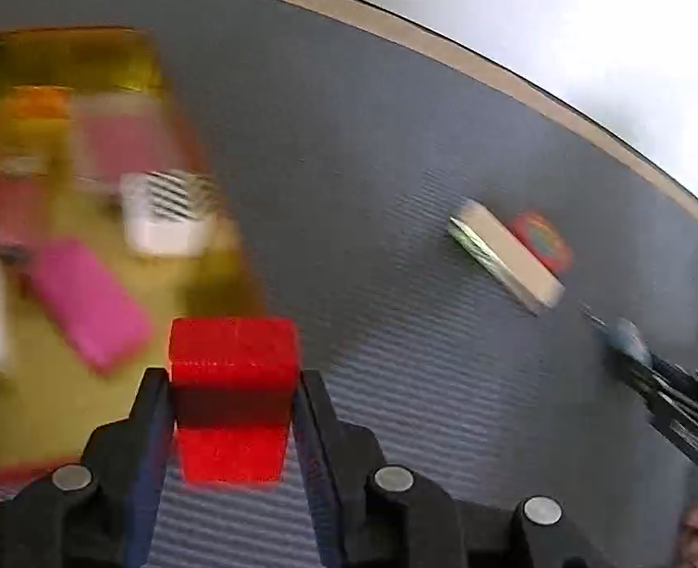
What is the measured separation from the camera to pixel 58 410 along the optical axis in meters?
0.177

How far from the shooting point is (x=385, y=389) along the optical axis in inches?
9.85

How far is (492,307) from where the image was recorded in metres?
0.310

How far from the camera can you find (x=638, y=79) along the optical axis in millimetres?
536

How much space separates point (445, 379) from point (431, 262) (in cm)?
7.5

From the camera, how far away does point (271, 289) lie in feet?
0.828

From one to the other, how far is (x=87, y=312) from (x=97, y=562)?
0.473 ft

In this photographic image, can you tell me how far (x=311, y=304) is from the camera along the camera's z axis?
0.846 ft

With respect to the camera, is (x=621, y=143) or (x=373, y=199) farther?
(x=621, y=143)

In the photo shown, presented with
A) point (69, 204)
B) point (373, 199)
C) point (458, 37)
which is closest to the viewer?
point (69, 204)

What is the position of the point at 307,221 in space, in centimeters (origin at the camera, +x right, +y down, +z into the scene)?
(-2.3, -3.6, 28.5)

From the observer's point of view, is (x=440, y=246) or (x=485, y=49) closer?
(x=440, y=246)

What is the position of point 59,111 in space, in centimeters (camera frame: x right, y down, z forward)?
(-14.6, -8.9, 21.6)

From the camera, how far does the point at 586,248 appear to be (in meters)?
0.393

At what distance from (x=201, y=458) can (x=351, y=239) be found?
7.35 inches

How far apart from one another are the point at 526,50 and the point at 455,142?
0.252 m

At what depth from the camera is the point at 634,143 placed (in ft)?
2.001

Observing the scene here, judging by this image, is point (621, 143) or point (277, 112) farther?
point (621, 143)

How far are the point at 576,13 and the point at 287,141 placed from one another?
16.48 inches

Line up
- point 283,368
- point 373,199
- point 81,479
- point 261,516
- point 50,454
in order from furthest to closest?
point 373,199, point 261,516, point 50,454, point 283,368, point 81,479

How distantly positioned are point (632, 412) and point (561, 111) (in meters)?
0.351

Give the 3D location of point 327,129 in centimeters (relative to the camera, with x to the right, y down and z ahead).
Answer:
(-1.3, -10.5, 33.4)

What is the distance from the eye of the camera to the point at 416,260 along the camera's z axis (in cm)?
30.3
